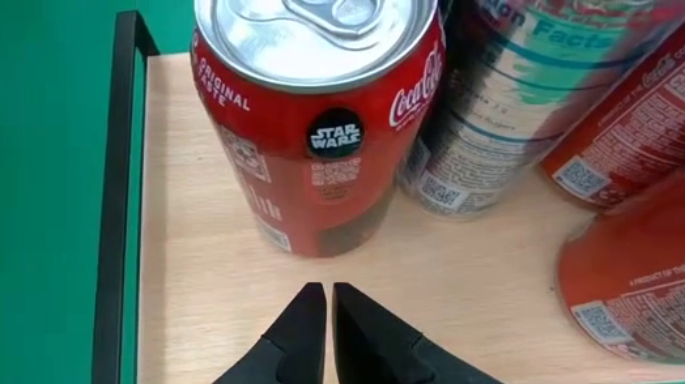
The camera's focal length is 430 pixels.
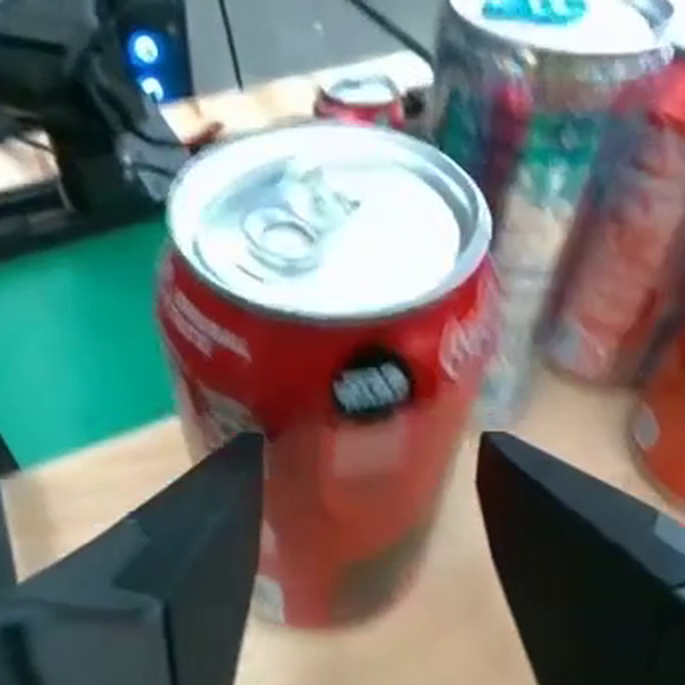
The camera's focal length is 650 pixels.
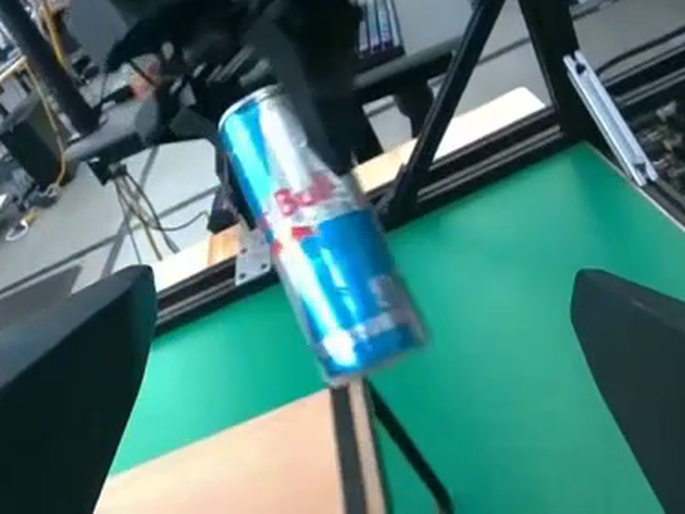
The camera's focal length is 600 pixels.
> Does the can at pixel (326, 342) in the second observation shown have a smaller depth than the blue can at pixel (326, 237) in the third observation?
Yes
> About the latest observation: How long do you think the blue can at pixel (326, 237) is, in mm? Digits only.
133
